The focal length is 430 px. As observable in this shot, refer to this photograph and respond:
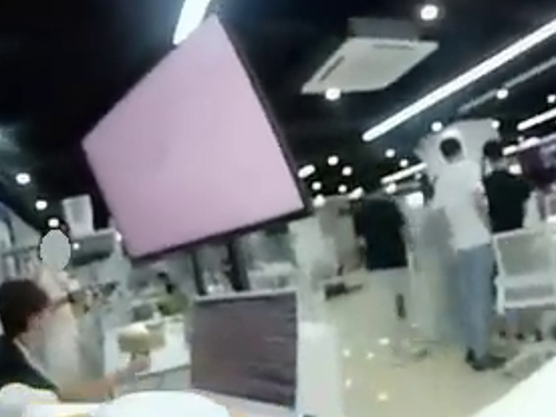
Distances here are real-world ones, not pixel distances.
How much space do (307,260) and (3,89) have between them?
13.715 ft

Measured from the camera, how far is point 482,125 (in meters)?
5.57

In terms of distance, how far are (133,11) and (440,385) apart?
10.854 ft

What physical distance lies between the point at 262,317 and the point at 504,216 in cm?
270.6

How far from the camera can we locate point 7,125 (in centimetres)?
305.5

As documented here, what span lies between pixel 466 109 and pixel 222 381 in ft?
18.30

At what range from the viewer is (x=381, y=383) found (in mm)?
3166

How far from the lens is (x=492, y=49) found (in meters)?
3.86

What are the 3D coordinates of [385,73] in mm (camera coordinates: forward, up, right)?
(3524, 1151, 982)

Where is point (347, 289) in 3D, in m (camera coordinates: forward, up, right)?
(5.585, -1.039, 0.951)

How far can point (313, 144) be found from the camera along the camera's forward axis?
215.32 inches

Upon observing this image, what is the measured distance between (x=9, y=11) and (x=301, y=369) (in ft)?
7.86

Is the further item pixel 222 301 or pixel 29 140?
pixel 29 140

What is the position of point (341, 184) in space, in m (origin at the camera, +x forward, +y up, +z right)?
(5.589, 0.317, 0.842)

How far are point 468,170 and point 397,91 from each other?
1.95m

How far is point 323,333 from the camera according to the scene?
2.13 metres

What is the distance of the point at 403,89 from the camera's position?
15.548ft

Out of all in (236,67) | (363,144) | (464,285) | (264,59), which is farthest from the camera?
(363,144)

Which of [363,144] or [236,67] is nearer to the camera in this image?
[236,67]

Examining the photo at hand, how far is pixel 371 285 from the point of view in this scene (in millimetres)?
5331

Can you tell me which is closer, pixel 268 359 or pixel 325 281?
pixel 268 359

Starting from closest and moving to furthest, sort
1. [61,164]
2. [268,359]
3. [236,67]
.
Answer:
[236,67] < [268,359] < [61,164]

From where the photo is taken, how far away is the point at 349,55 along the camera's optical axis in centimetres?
307.2
